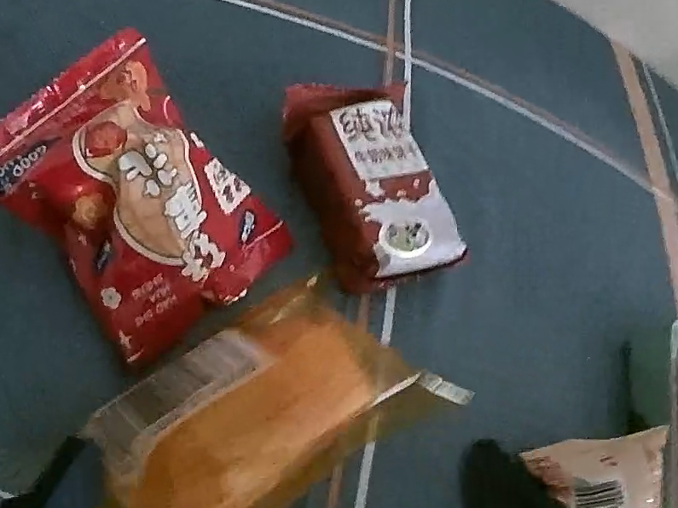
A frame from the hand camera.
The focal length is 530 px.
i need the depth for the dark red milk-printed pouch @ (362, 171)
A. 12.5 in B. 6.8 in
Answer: B
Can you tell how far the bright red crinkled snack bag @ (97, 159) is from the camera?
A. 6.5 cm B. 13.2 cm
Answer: B
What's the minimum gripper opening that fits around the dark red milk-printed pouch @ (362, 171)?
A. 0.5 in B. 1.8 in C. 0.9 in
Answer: B
